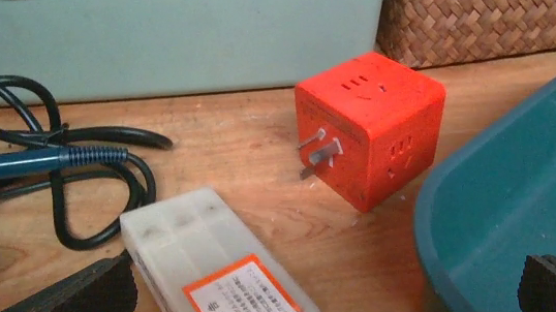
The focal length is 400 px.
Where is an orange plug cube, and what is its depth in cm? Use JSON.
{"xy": [370, 129], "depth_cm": 18.8}
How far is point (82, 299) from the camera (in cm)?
7.6
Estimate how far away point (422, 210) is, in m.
0.141
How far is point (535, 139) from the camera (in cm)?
20.2
